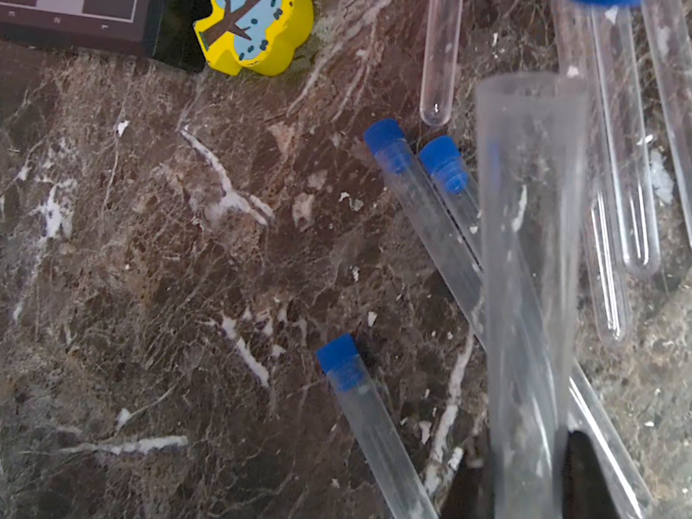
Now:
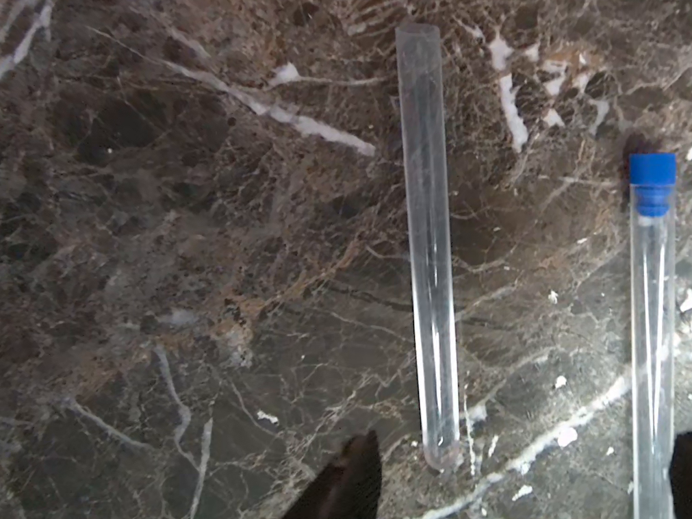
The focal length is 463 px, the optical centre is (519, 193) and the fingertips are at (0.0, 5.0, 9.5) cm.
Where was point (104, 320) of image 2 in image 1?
out of view
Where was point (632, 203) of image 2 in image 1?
[337, 385]
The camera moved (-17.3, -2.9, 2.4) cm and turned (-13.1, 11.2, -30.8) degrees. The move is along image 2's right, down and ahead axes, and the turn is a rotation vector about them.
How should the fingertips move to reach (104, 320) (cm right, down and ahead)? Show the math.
Match in image 1: out of view, so can't triangulate
Depth by eye ≈ 18.4 cm
Right of the camera ≈ -16.6 cm
Down from the camera ≈ 4.7 cm
Offset = (right, down, depth) - fingertips = (-16.6, 4.7, 18.4) - (0.0, 5.0, 9.5) = (-16.6, -0.3, 8.9) cm
Would the fingertips close on that exact spot? no
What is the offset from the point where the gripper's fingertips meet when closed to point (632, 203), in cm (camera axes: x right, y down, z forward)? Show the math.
Match in image 1: (337, 385)
Lens distortion: small
With the camera's turn undone = (337, 385) rotated by (13.1, -11.2, 30.8) degrees = (184, 139)
Parallax in x = 184 - 632 = -448 px
Pixels from centre = 184 - 519 = -335 px
Depth = (focal length * move right - pixels from centre * move ahead) / parallax = (463 * (-17.3) - (-335) * 2.4) / (-448) = (-8009.9 - (-804)) / (-448) = -7205.9 / (-448) = 16.1 cm
Right of the camera = (x - centre x) * depth / focal length = (632 - 519) * 16.1 / 463 = 3.9 cm
Down from the camera = (y - centre y) * depth / focal length = (203 - 193) * 16.1 / 463 = 0.3 cm
Offset = (right, down, depth) - fingertips = (3.9, 0.3, 16.1) - (0.0, 5.0, 9.5) = (3.9, -4.7, 6.6) cm
Would the fingertips close on that exact spot? no
